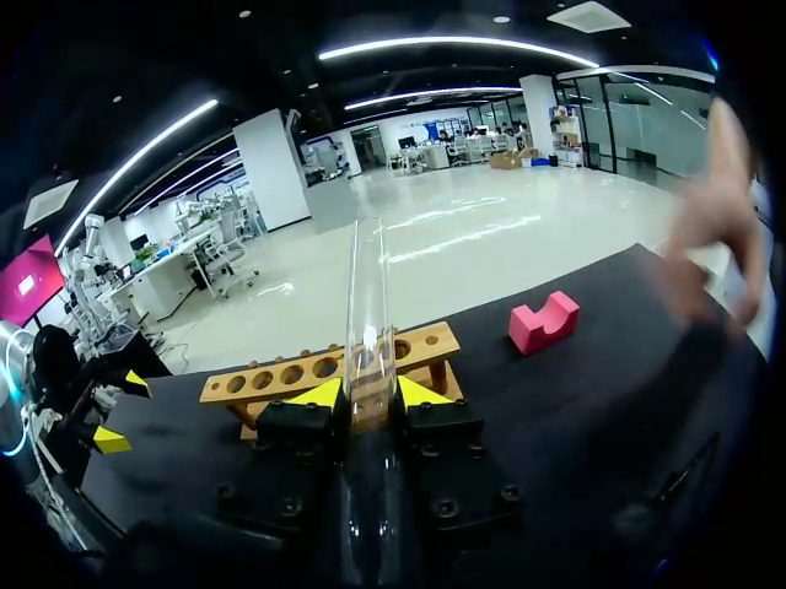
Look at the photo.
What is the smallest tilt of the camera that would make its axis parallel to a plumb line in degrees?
57 deg.
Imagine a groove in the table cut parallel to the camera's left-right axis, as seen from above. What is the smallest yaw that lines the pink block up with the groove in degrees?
10 deg.
